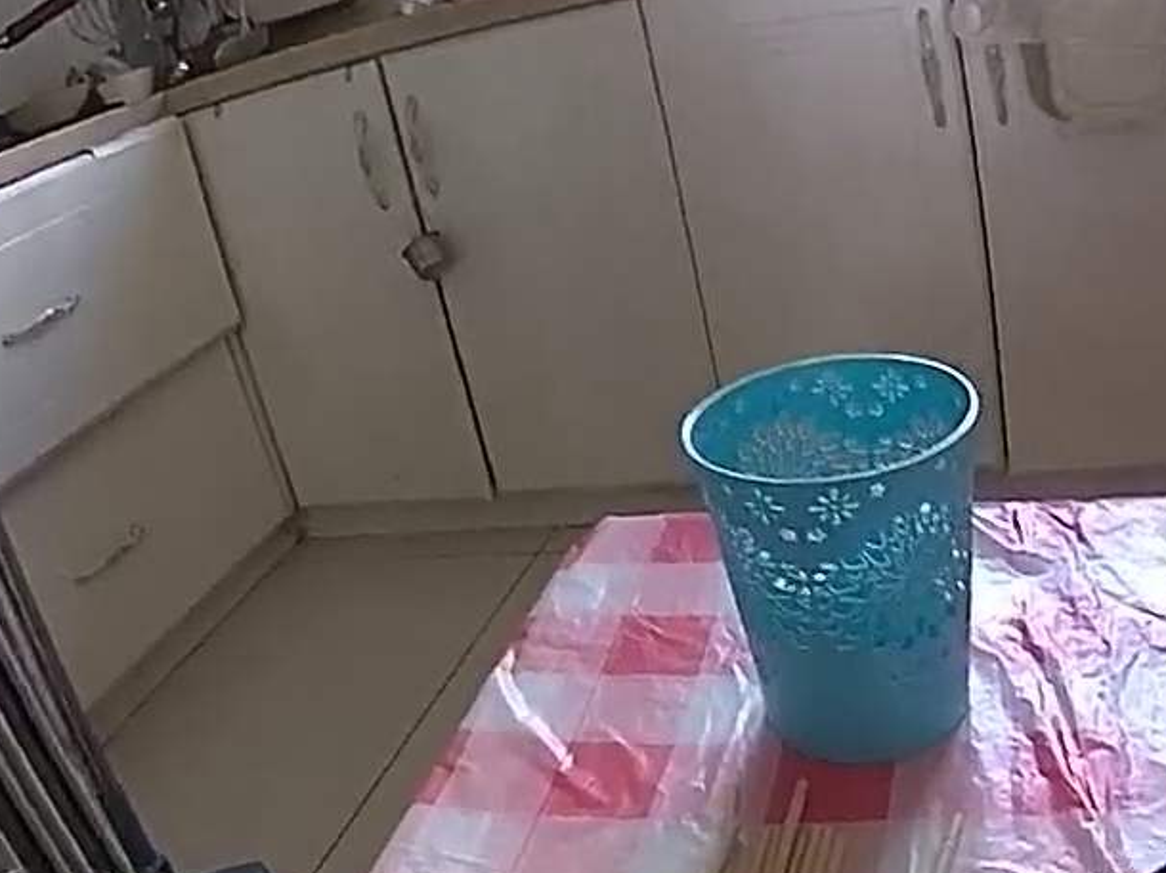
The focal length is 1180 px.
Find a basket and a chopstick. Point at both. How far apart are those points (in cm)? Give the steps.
Basket: at (809, 533), depth: about 47.4 cm
Chopstick: at (947, 862), depth: about 47.3 cm
Offset in the image plane: about 15.1 cm
Depth offset = 47.4 - 47.3 = 0.1 cm
Straight-line distance = sqrt(offset in the image plane^2 + depth offset^2) = sqrt(15.1^2 + 0.1^2) = 15.1 cm
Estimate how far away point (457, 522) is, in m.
1.810
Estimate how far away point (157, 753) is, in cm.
146.3
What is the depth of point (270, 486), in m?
1.827
